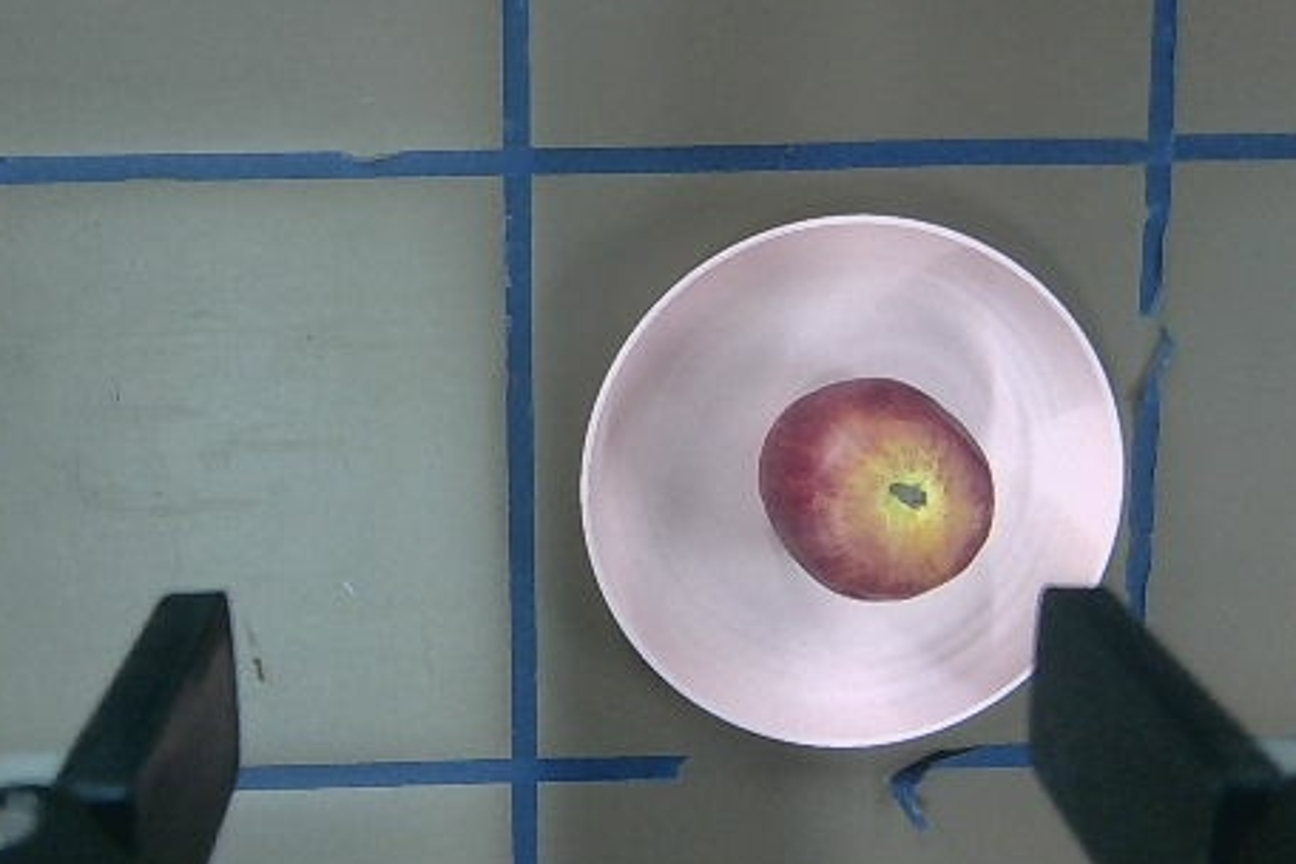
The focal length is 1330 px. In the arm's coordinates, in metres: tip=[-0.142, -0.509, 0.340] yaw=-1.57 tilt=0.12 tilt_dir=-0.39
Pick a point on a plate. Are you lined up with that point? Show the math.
Plate: at (683, 538)
Spot straight below the gripper: (547, 321)
Error right in the picture ~ 0.050 m
Error up in the picture ~ -0.083 m
Picture right, in the arm's axes = (cos(yaw), sin(yaw)) = (cos(-1.57), sin(-1.57)) = (0.001, -1.000)
Picture up, in the arm's axes = (-sin(yaw), cos(yaw)) = (1.000, 0.001)
Move = error right * picture right + error up * picture up = 0.050 * (0.001, -1.000) + (-0.083) * (1.000, 0.001) = (-0.083, -0.050) m
Target = tip + move = (-0.142, -0.509) + (-0.083, -0.050) = (-0.225, -0.559) m
Distance to move = sqrt((-0.083)**2 + (-0.050)**2) = 0.097 m
Lined up (within 0.02 m)? 0.097 >= 0.02, so no
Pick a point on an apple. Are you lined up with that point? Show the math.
Apple: at (876, 487)
Spot straight below the gripper: (547, 321)
Error right in the picture ~ 0.104 m
Error up in the picture ~ -0.048 m
Picture right, in the arm's axes = (cos(yaw), sin(yaw)) = (cos(-1.57), sin(-1.57)) = (0.001, -1.000)
Picture up, in the arm's axes = (-sin(yaw), cos(yaw)) = (1.000, 0.001)
Move = error right * picture right + error up * picture up = 0.104 * (0.001, -1.000) + (-0.048) * (1.000, 0.001) = (-0.048, -0.104) m
Target = tip + move = (-0.142, -0.509) + (-0.048, -0.104) = (-0.190, -0.613) m
Distance to move = sqrt((-0.048)**2 + (-0.104)**2) = 0.115 m
Lined up (within 0.02 m)? 0.115 >= 0.02, so no
